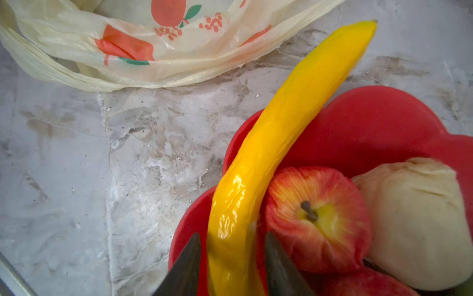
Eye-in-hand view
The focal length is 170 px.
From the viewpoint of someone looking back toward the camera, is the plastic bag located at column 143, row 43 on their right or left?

right

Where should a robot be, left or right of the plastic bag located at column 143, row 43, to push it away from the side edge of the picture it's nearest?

left

